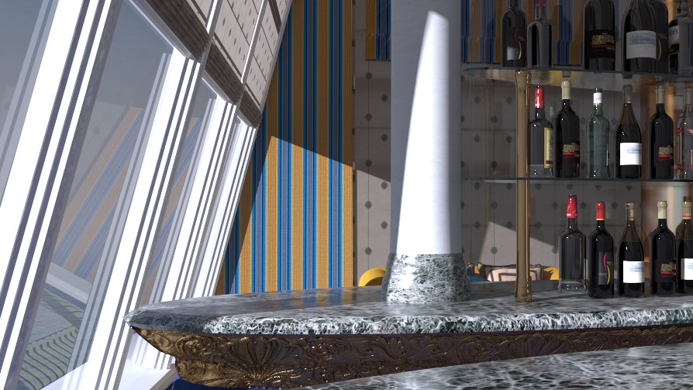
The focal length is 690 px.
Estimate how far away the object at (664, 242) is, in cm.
178.7
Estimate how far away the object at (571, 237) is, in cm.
171.7
